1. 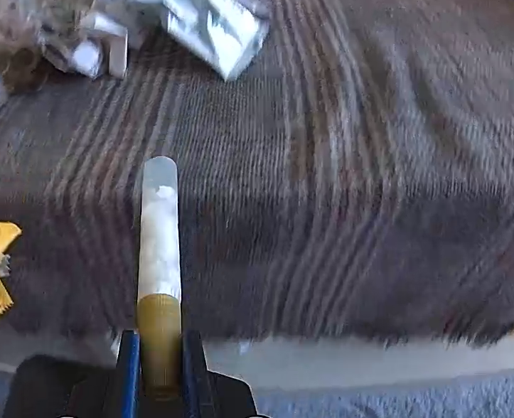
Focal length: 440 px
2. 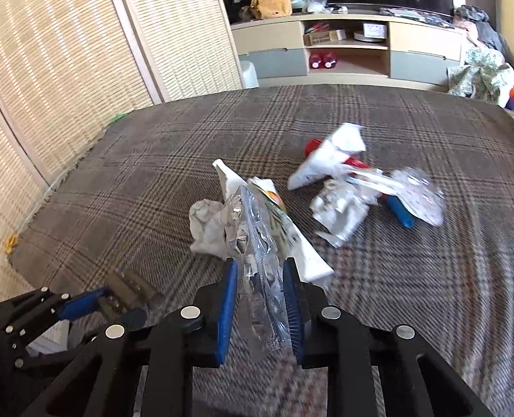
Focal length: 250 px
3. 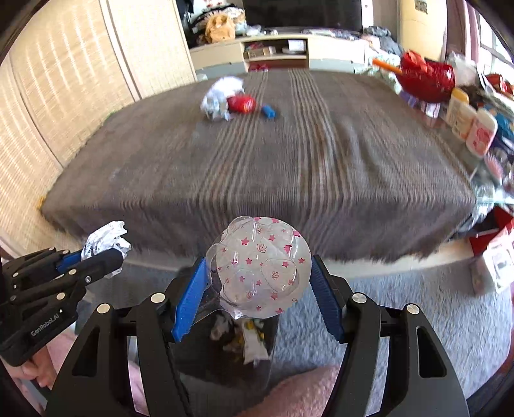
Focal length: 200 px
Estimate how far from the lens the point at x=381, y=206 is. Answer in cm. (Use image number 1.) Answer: 21.2
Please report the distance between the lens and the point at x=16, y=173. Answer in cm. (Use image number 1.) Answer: 22.2
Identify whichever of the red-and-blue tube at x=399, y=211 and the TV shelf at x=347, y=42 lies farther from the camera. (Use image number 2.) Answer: TV shelf
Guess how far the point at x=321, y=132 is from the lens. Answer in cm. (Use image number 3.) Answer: 26.1
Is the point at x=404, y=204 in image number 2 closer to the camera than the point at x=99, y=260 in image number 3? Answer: no
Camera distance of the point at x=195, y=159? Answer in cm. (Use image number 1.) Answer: 22.2
